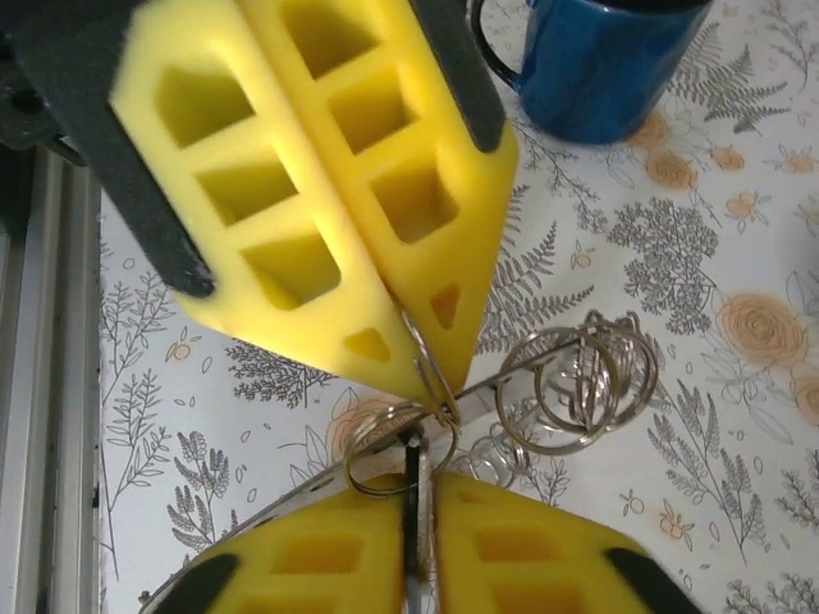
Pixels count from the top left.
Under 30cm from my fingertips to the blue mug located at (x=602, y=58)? yes
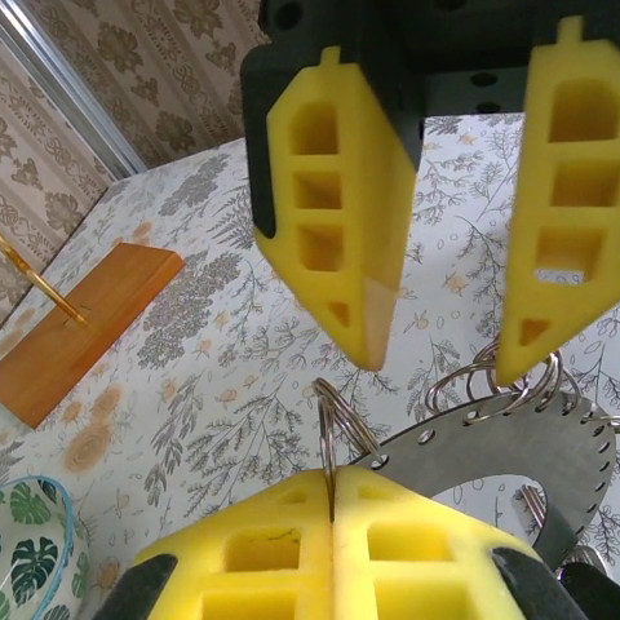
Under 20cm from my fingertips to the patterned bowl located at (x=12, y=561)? no
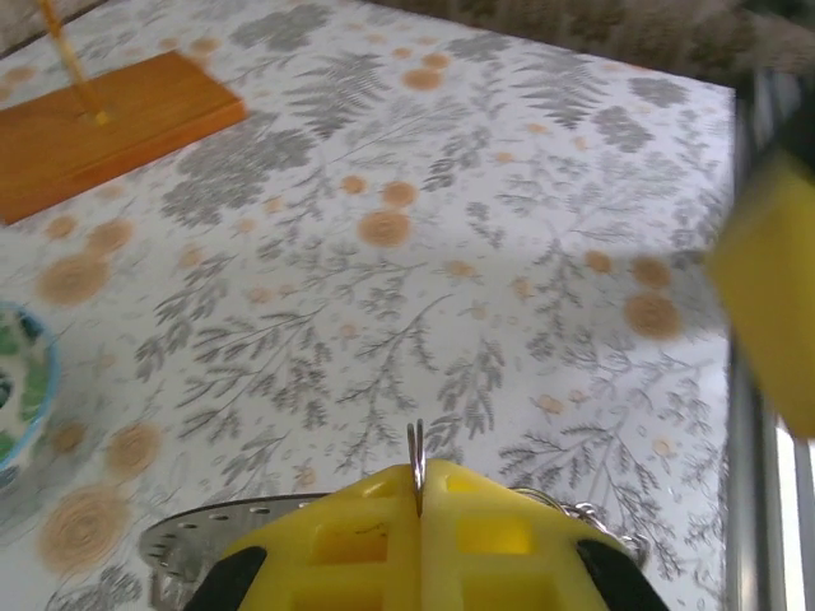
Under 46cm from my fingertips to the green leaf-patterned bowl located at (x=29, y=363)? yes
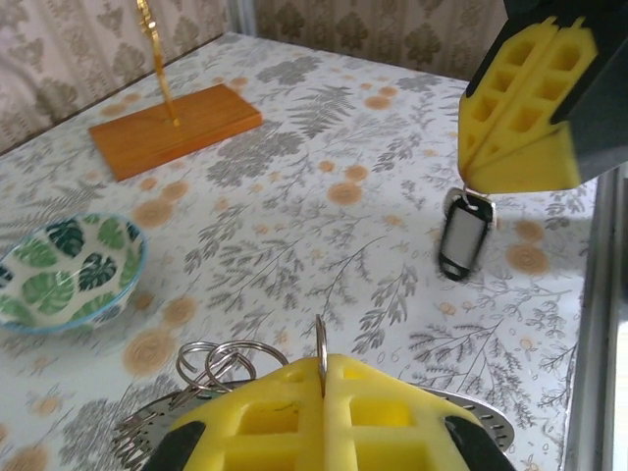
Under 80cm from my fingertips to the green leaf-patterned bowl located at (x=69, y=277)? yes
